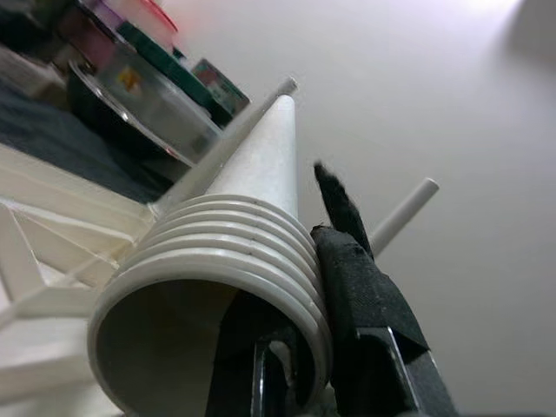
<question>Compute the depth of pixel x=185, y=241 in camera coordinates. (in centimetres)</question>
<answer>6.7 cm</answer>
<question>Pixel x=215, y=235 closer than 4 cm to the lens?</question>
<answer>no</answer>
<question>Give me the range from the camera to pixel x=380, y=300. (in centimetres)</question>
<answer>6.6 cm</answer>
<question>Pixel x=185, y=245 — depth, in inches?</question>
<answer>2.6 in</answer>
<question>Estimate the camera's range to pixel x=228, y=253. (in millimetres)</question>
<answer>63 mm</answer>
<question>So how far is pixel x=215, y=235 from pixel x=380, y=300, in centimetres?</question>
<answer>3.3 cm</answer>
